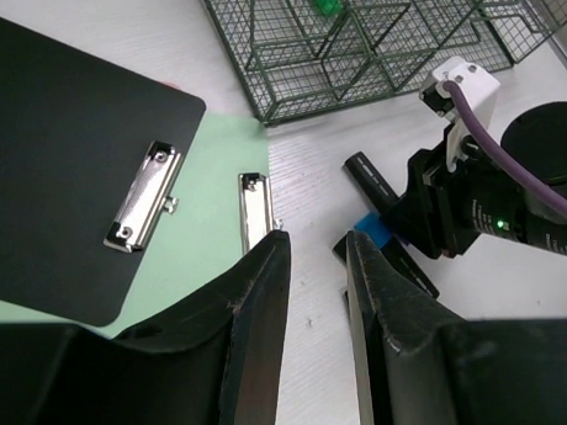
If the hand sits mid-frame, which side of it, right or left, has more room to spare because of the black clipboard located at <49, 127>? Right
If the metal clip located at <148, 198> were moved to the opposite side of the gripper, would it then be to the right of the gripper from the camera's view? Yes
Should someone behind the camera, looking the same way, grab the metal clip with their left or right hand to avoid reaching across their body? Left
